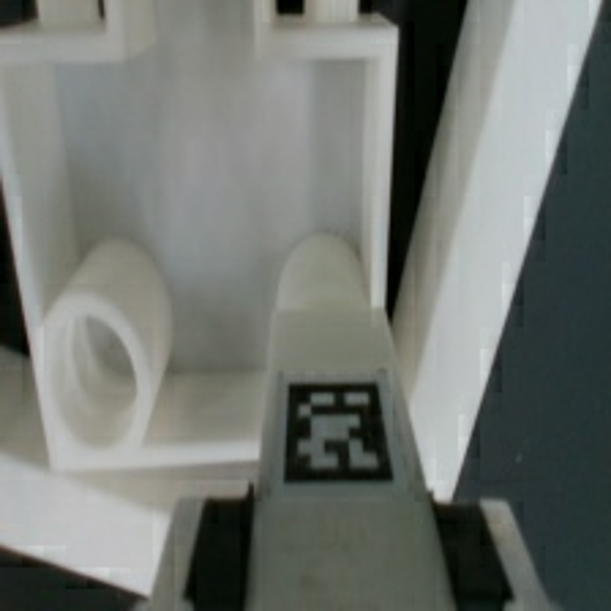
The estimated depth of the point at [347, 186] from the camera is 139 millimetres.
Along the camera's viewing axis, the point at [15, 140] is 114 millimetres out.
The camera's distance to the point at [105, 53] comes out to 109 millimetres.
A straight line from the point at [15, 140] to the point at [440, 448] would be 129 millimetres long.
